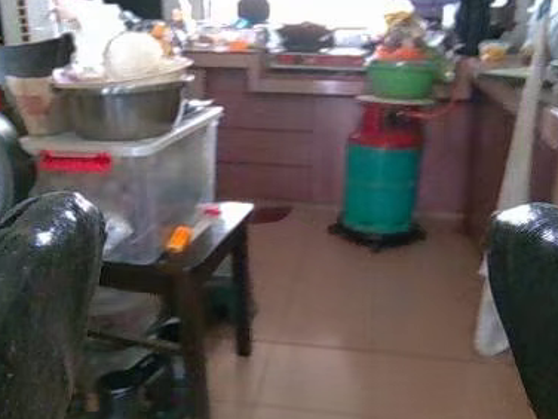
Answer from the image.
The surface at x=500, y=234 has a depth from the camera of 0.10 meters.
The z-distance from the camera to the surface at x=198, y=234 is 1.30 meters.
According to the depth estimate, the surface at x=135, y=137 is 1.13 meters from the camera.
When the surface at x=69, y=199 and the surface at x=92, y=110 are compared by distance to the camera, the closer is the surface at x=69, y=199.
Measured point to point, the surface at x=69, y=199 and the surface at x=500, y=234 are 0.07 meters apart.
